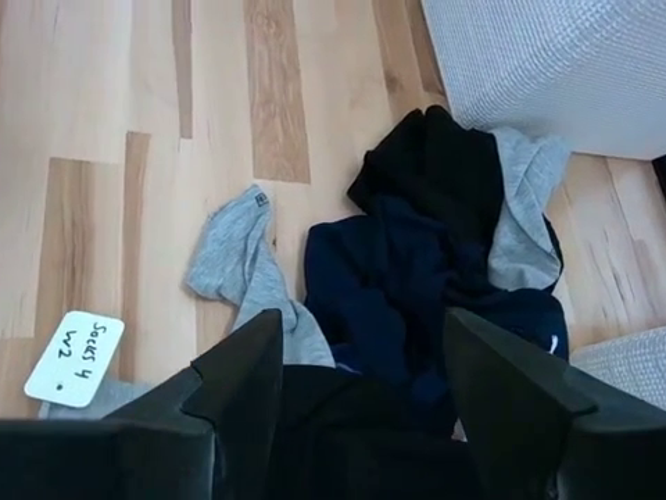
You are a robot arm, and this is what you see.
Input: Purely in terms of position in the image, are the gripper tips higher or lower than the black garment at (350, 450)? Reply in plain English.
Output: In the image, the gripper tips appear higher than the black garment at (350, 450).
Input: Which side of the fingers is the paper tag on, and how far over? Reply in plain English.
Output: The lateral shift required before the jaws line up with the paper tag is 14.3 cm left.
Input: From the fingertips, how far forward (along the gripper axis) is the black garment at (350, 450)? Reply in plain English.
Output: The black garment at (350, 450) lies ahead of the gripper tips, along the gripper axis, by 8.6 cm.
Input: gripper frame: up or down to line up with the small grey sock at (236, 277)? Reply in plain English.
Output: In the gripper's frame, the vertical direction toward the small grey sock at (236, 277) is down.
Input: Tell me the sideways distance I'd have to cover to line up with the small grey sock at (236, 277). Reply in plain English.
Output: The side-to-side move that centers the gripper on the small grey sock at (236, 277) is 6.4 cm left.
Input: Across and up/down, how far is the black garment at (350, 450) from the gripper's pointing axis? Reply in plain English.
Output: Aligning the claw with the black garment at (350, 450) in the gripper frame takes 0.5 cm right and 12.3 cm down.
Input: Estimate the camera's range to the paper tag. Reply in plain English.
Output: From the lens, the paper tag is about 23.1 cm away.
